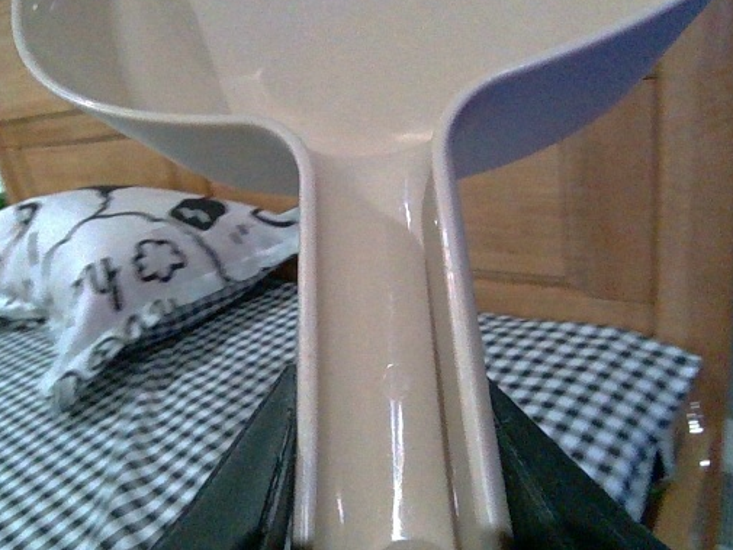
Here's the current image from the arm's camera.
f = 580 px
Identify whichever of the dustpan near x=420, y=26 and the surface at x=713, y=318 lies farther from the camera. the surface at x=713, y=318
What's the z-distance of the surface at x=495, y=501 from the camera? Roughly is fine. Spell it out. eight centimetres
Check whether the distance from the camera to the surface at x=626, y=156 exceeds 30 centimetres. Write 1 for yes and 0 for no. 1
For this image, is the camera closer to the surface at x=472, y=31 or not, when compared with the surface at x=153, y=253? Write 1 for yes and 0 for no. 1
Can you estimate how far the dustpan near x=420, y=26 is from the surface at x=626, y=156? Roughly is fine. Spell it out. forty-six centimetres
